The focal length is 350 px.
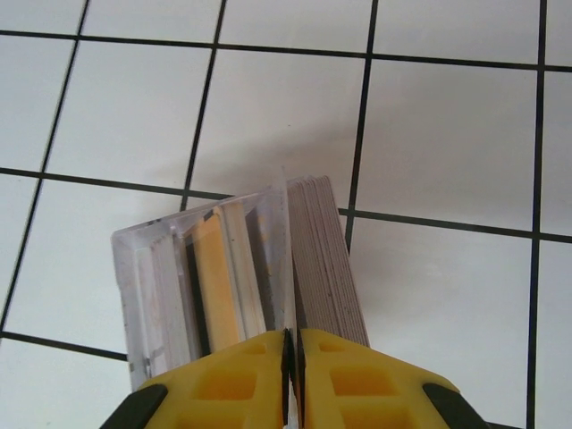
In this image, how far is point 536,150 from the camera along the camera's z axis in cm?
19.7

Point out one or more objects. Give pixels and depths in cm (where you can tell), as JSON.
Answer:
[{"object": "credit cards", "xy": [325, 259]}, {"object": "white tiled table", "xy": [447, 115], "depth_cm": 20.6}, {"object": "clear case", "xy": [130, 287]}]

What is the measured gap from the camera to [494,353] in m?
0.182

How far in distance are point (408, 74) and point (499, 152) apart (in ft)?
0.228

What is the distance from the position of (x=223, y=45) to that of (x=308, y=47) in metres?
0.056

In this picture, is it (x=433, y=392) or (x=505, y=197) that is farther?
(x=505, y=197)

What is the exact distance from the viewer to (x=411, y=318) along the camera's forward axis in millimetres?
189

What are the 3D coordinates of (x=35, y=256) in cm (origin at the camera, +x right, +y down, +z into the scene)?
(-15.6, 2.4, 21.8)

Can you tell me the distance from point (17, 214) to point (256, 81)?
0.175 metres

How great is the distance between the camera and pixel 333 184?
20.6 cm

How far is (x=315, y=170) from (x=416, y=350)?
0.373 feet

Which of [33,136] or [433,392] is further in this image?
[33,136]

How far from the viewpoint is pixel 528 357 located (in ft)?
0.590

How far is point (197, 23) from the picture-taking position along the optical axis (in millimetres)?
235

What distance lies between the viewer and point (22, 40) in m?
0.248

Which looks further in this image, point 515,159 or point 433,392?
point 515,159

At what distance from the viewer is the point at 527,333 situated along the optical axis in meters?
0.182

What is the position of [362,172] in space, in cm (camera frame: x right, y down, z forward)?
(4.5, -2.7, 20.6)
